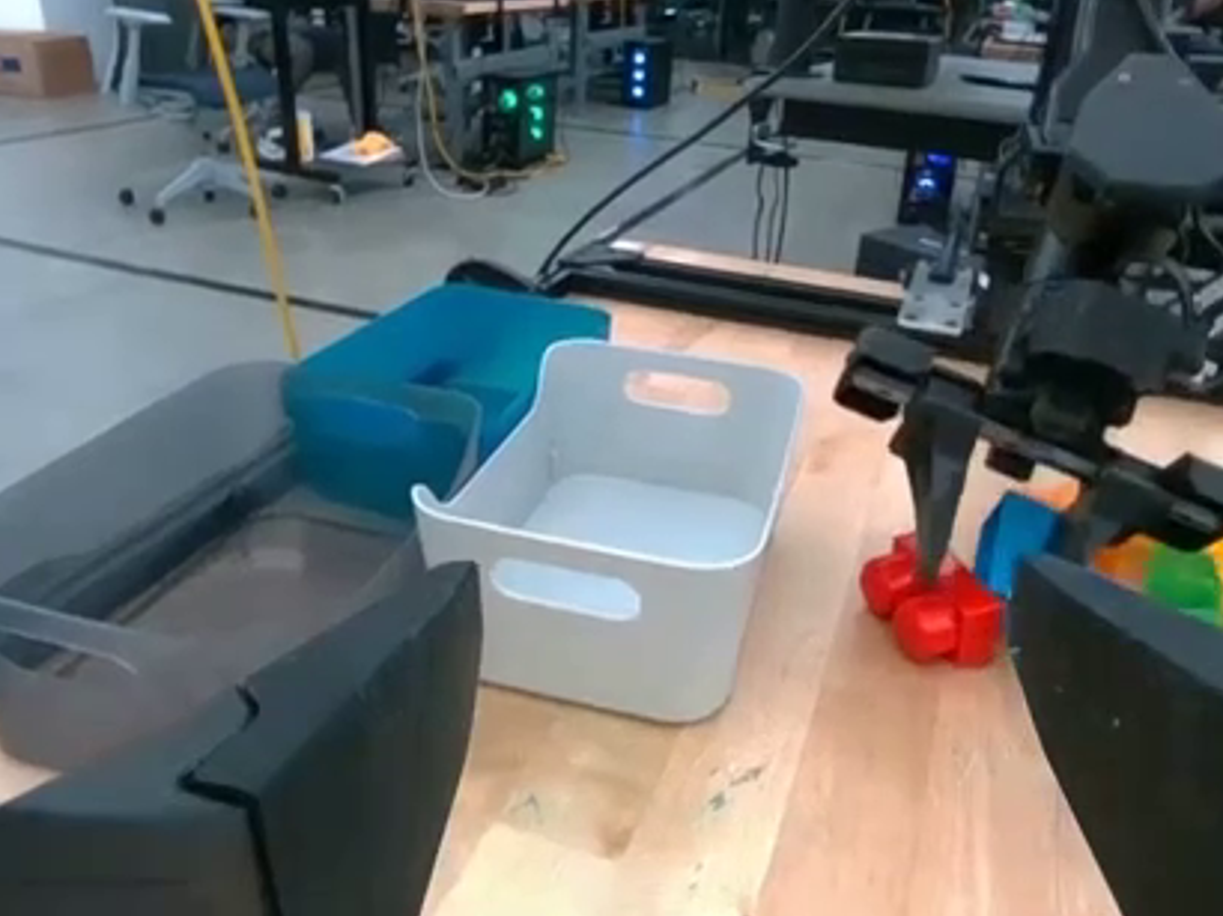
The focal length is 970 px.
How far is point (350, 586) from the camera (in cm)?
45.7
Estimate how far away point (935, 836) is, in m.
0.343
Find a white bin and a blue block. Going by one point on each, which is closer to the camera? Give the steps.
White bin: pixel (612, 517), depth ≈ 51.7 cm
Blue block: pixel (1015, 532), depth ≈ 44.8 cm
Compare the depths: 44.8 < 51.7
Closer: blue block
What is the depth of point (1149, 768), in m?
0.081
